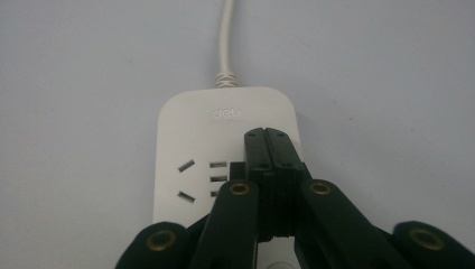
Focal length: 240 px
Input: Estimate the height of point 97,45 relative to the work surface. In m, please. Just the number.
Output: 0.000
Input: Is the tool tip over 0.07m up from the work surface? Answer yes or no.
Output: no
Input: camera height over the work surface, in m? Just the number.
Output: 0.141
